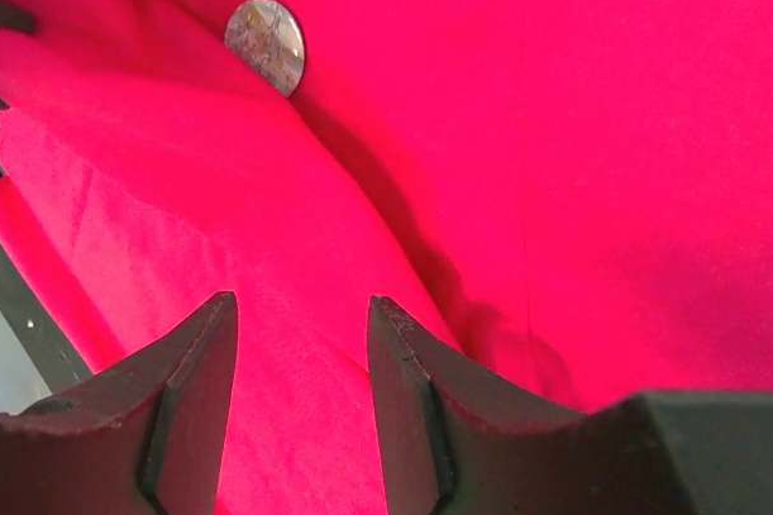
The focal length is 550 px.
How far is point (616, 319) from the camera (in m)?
0.174
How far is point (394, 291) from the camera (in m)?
0.202
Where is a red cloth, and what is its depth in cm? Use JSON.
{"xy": [548, 162], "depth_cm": 17.5}
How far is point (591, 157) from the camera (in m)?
0.166
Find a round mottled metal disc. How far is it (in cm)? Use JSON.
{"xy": [265, 39], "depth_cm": 22.9}
